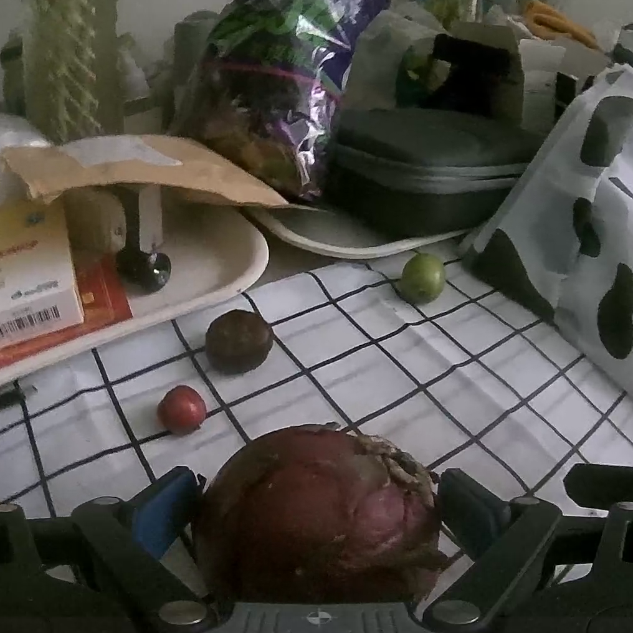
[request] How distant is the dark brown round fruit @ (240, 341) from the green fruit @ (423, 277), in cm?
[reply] 12.7
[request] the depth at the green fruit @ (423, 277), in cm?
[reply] 28.2
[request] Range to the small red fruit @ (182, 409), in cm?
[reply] 19.7
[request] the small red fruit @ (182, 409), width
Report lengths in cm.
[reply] 2.1
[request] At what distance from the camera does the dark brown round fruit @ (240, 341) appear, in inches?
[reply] 8.9
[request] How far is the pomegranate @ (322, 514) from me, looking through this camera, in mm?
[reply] 112
